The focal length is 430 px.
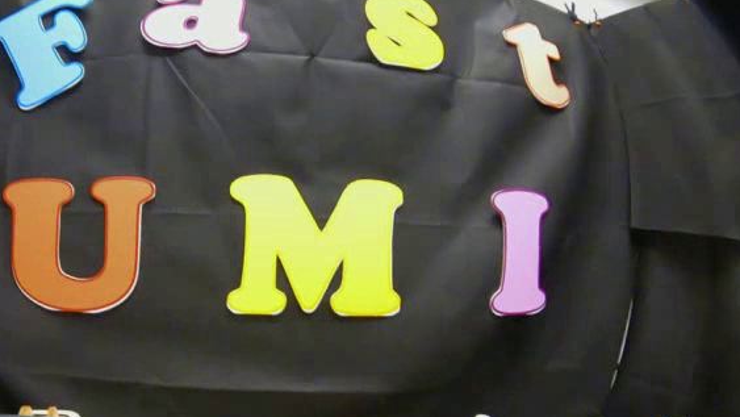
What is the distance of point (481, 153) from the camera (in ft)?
2.839

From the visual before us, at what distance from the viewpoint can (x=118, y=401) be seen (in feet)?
1.983

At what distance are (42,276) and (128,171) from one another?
28.9 centimetres

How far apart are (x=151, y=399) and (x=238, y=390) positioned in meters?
0.172

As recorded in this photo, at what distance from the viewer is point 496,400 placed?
84.1 centimetres

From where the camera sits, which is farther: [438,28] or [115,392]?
[438,28]

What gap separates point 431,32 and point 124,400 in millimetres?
1097

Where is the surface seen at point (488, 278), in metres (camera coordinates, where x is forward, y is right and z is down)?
(0.850, 0.255, 0.146)

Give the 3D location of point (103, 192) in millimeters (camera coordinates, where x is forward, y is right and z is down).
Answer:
(659, -480, -48)

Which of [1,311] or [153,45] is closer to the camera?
[1,311]

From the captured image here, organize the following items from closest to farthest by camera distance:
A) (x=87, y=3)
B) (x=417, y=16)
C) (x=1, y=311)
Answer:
(x=1, y=311) → (x=87, y=3) → (x=417, y=16)

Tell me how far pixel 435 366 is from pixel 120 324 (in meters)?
0.636

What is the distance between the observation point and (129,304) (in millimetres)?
652

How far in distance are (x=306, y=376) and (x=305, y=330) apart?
102 millimetres

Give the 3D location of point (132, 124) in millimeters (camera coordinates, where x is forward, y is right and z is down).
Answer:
(697, -431, -200)

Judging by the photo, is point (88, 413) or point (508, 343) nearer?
point (88, 413)

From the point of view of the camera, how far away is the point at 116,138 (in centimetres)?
68.5

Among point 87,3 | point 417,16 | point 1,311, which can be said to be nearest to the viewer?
point 1,311

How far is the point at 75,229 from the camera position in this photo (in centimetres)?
63.2

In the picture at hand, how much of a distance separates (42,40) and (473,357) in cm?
118.4

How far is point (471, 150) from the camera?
86.3cm

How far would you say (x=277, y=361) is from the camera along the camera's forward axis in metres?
0.729

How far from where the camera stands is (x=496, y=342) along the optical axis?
34.10 inches
